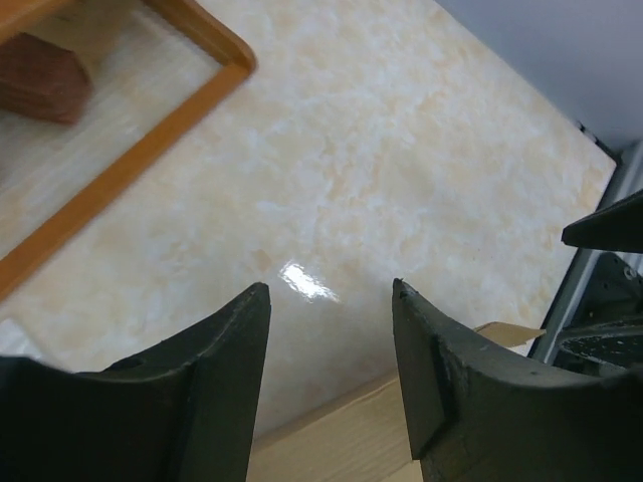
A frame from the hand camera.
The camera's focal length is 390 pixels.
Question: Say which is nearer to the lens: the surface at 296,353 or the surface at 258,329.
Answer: the surface at 258,329

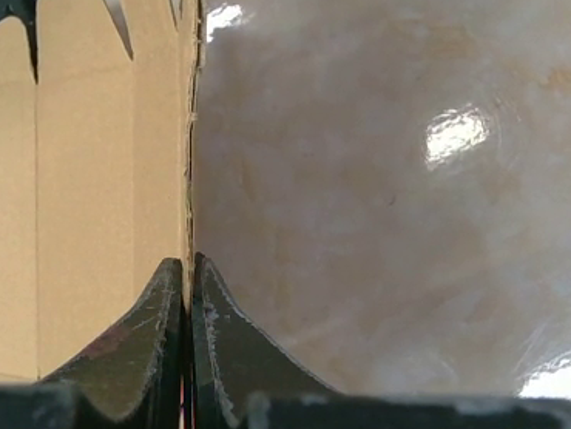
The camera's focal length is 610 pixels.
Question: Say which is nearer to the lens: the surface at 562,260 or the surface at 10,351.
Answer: the surface at 562,260

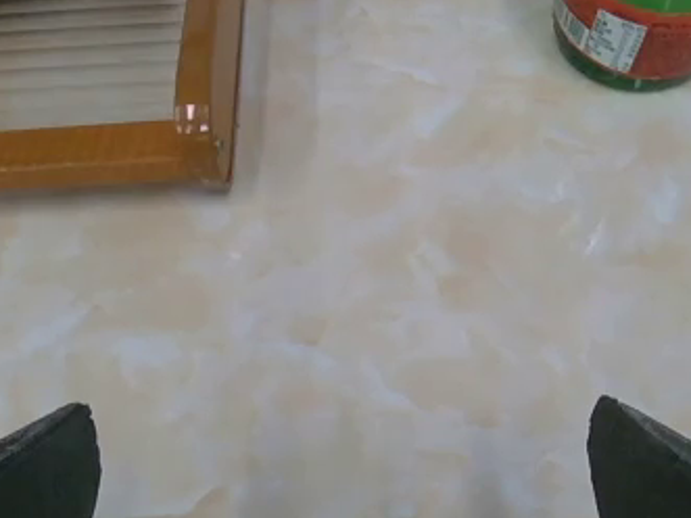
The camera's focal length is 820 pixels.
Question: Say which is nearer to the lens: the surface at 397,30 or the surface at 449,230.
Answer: the surface at 449,230

